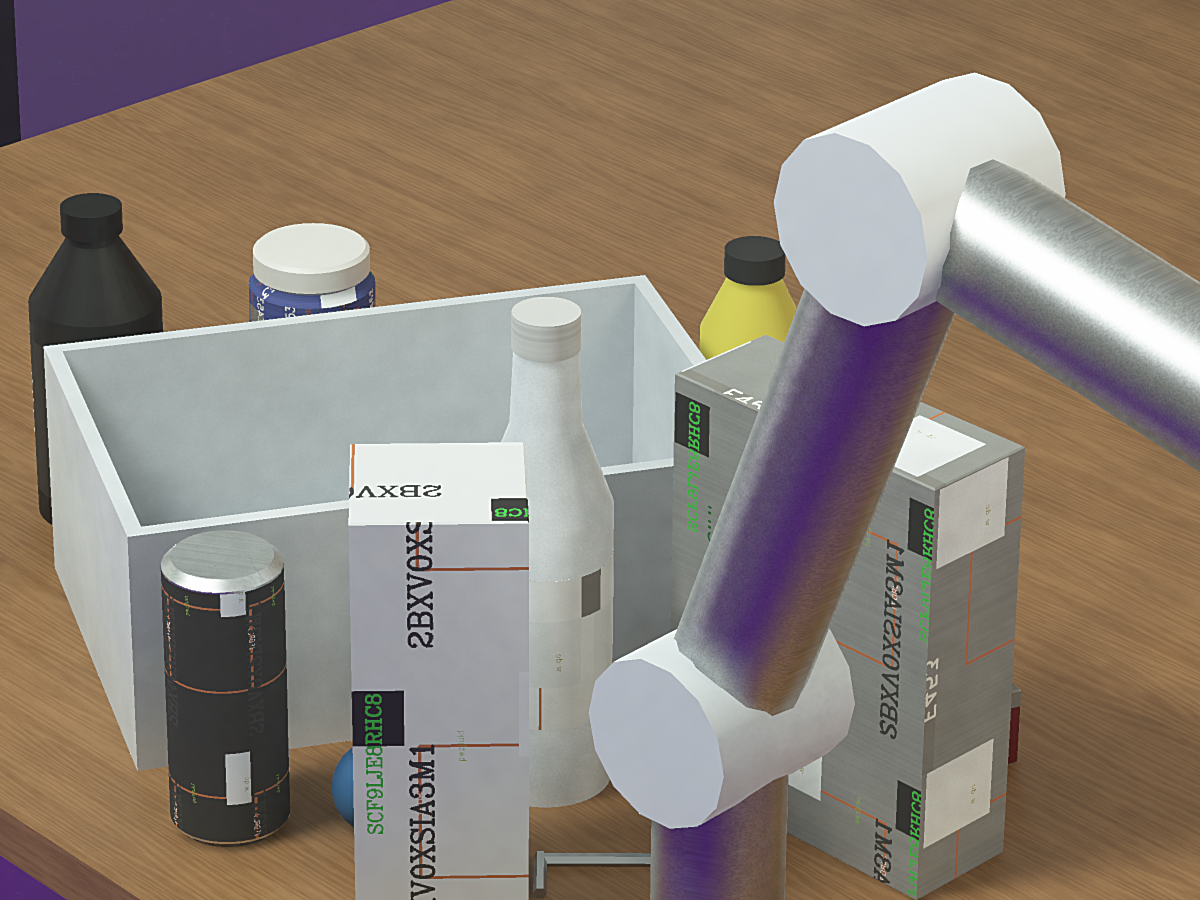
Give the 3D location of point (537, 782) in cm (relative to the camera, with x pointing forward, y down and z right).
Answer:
(210.6, 14.8, -2.8)

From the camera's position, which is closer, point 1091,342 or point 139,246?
point 1091,342

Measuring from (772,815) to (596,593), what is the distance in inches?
9.26

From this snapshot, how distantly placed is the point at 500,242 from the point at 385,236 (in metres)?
0.065

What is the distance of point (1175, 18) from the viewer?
116.55 inches

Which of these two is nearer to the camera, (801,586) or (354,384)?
(801,586)

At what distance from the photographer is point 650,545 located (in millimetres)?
2163

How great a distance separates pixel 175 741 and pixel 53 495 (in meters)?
0.255

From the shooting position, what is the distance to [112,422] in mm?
2273

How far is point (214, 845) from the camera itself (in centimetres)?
208.0

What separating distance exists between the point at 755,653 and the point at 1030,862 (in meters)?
0.314

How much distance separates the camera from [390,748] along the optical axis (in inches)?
77.31

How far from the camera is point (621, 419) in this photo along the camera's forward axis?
7.724 feet

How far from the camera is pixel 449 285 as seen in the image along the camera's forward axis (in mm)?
2601

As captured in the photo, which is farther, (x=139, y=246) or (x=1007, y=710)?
(x=139, y=246)

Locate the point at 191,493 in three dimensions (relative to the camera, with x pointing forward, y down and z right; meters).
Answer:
(2.303, 0.021, -0.199)

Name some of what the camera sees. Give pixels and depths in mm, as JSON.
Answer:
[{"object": "can", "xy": [226, 687], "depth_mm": 2039}, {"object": "bottle", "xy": [561, 552], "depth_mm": 2054}]

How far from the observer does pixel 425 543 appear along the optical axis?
192.0cm
